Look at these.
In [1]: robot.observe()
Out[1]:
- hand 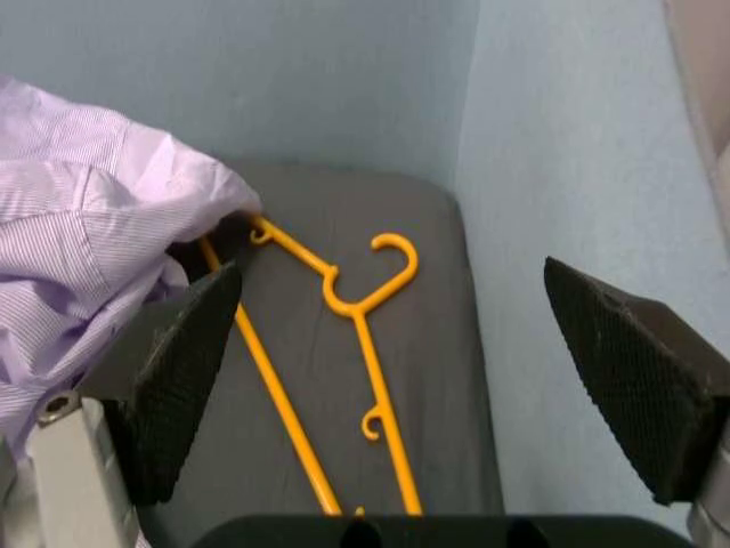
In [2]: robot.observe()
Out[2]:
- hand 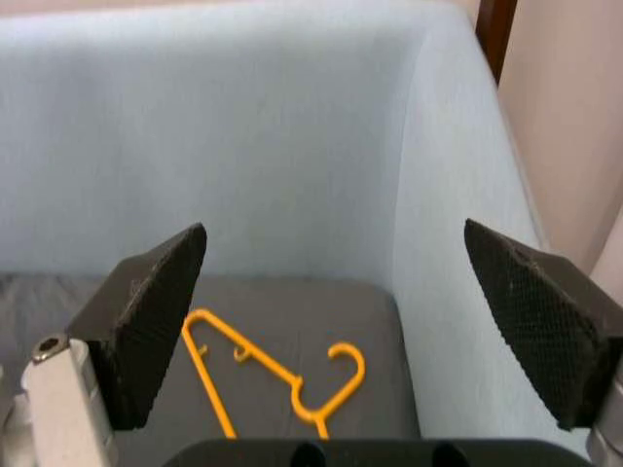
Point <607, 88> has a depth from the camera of 0.64 m.
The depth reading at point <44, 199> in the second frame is 0.64 m.
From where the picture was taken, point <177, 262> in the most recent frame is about 0.10 m away.
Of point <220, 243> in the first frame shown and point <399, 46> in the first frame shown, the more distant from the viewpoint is point <399, 46> in the first frame shown.
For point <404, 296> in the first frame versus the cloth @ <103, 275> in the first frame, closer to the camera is the cloth @ <103, 275> in the first frame.
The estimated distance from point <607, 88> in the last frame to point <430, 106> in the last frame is 0.51 m.
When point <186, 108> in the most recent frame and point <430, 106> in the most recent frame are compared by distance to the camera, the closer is point <430, 106> in the most recent frame.
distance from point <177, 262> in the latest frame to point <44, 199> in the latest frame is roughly 0.74 m
